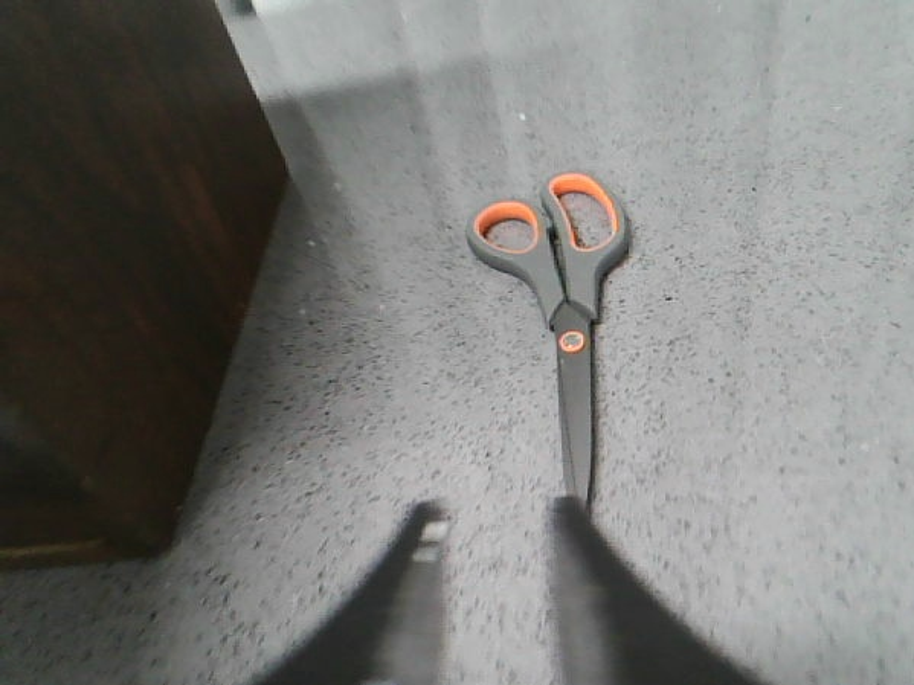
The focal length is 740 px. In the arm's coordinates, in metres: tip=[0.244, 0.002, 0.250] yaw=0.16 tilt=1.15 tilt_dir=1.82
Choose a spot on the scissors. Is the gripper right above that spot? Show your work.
Scissors: at (563, 292)
Spot straight below the gripper: below the picture
Error right in the picture ≈ 0.010 m
Error up in the picture ≈ 0.200 m
Picture right, in the arm's axes = (cos(yaw), sin(yaw)) = (cos(0.16), sin(0.16)) = (0.987, 0.159)
Picture up, in the arm's axes = (-sin(yaw), cos(yaw)) = (-0.159, 0.987)
Move = error right × picture right + error up × picture up = 0.010 × (0.987, 0.159) + 0.200 × (-0.159, 0.987) = (-0.022, 0.199) m
New position = tip + move = (0.244, 0.002) + (-0.022, 0.199) = (0.222, 0.201) m
Distance to move = √((-0.022)² + 0.199²) = 0.200 m
Lined up (within 0.02 m)? 0.200 ≥ 0.02, so no
